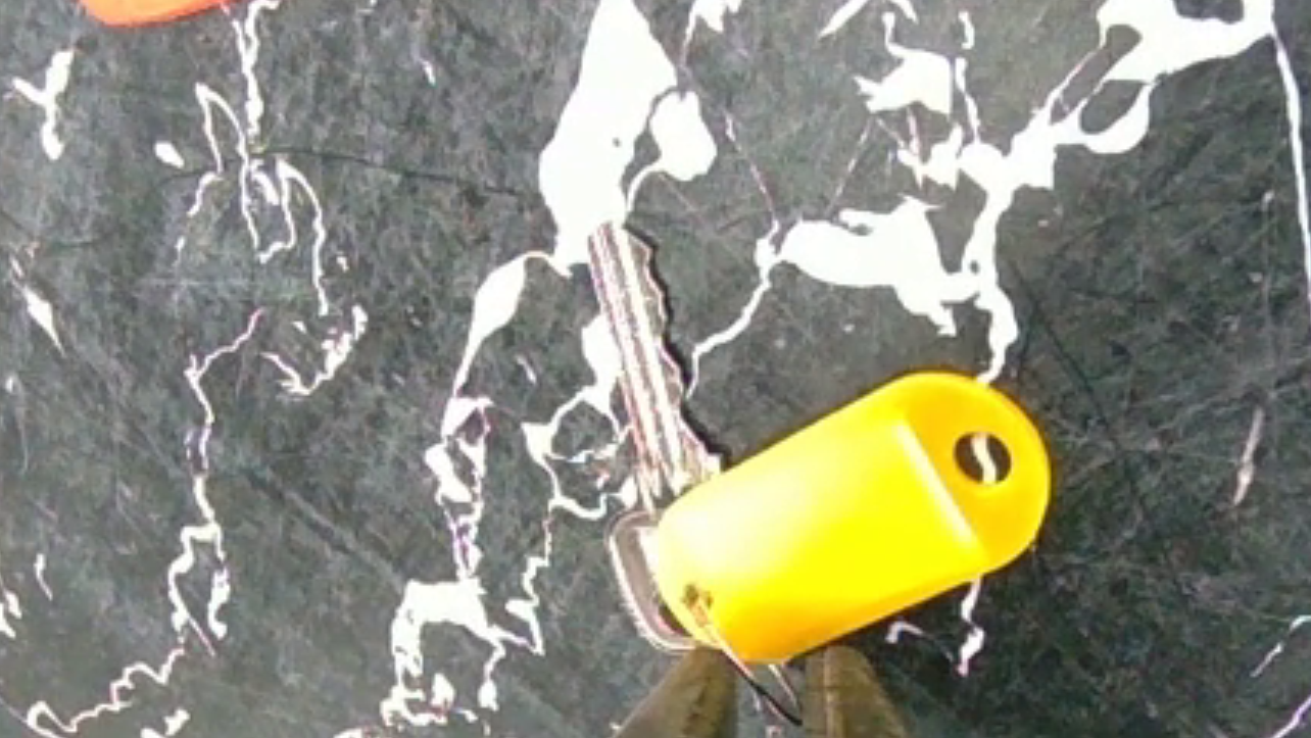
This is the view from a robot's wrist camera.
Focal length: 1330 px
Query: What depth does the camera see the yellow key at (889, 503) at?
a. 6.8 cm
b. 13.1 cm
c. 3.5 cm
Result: b. 13.1 cm
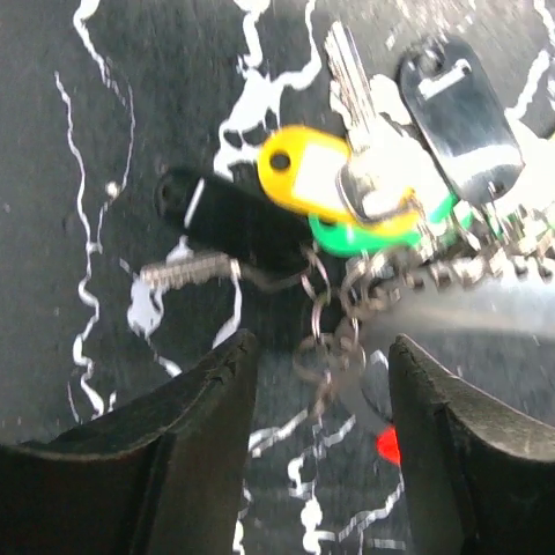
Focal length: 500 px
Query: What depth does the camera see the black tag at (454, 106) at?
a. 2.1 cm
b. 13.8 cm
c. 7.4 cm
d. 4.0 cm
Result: b. 13.8 cm
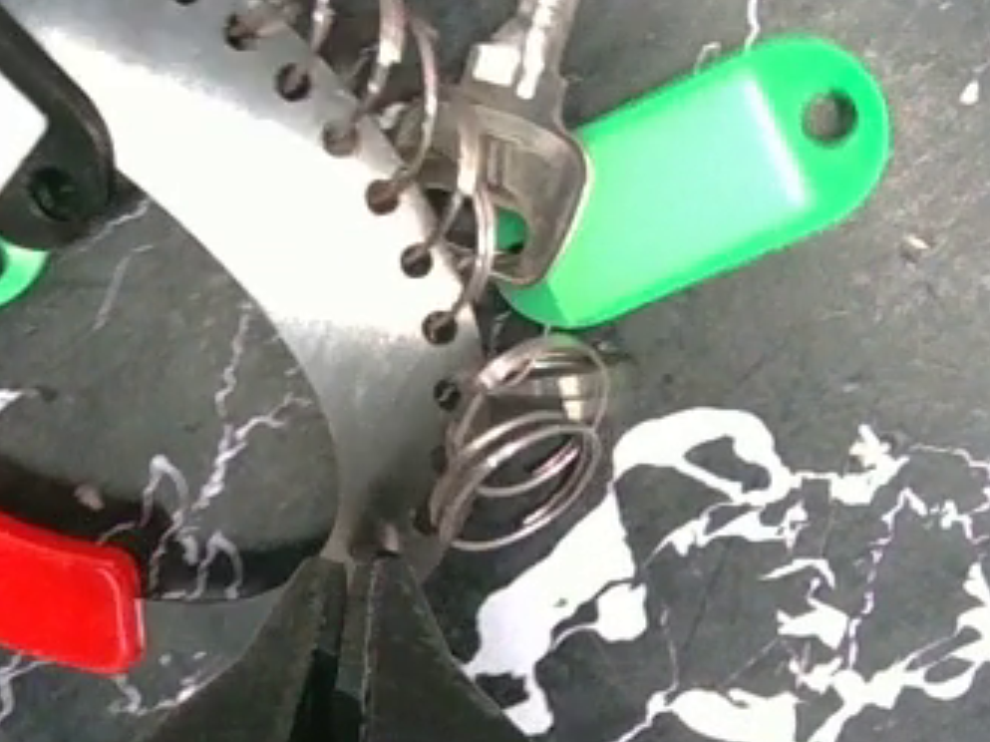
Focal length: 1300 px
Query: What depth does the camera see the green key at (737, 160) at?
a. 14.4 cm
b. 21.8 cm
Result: a. 14.4 cm
